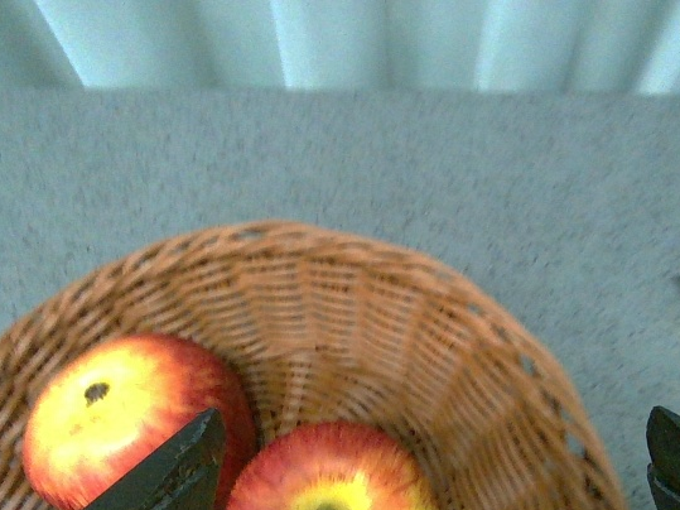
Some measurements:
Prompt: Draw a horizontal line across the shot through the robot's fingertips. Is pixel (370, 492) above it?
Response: No.

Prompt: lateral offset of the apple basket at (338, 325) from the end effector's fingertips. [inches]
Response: Left by 1.1 in.

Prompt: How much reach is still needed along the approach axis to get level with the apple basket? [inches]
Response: 4.4 in.

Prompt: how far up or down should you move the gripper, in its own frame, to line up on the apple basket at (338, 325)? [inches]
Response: Down by 1.9 in.

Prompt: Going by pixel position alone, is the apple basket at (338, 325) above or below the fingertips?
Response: Above.

